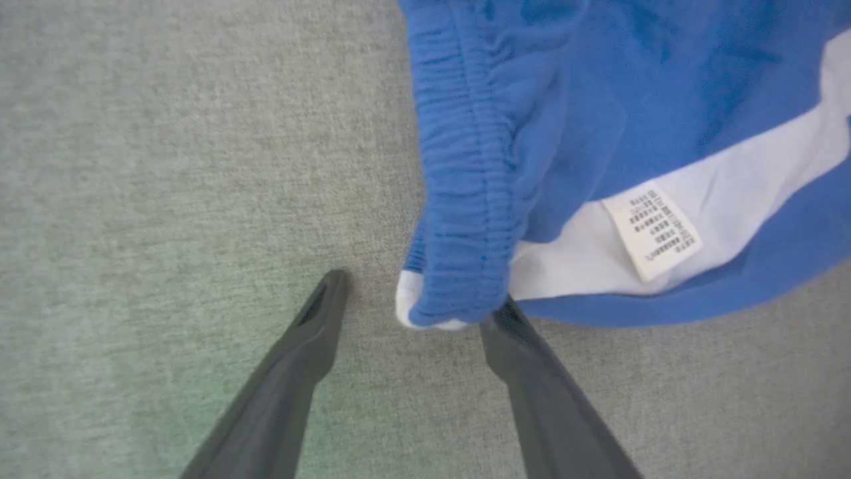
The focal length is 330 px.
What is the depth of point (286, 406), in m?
0.060
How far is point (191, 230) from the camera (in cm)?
8.8
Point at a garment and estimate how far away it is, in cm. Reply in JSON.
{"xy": [589, 98], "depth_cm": 9.5}
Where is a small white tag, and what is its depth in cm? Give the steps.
Location: (657, 231)
Opposite edges: (634, 187), (674, 266)
Span in the image = √((674 − 634)² + (266 − 187)²) = 89 px
Physical span ≈ 2.7 cm
Depth = focal length × physical span / span in the image = 330 × 2.7 / 89 = 10.0 cm
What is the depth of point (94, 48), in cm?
8.7
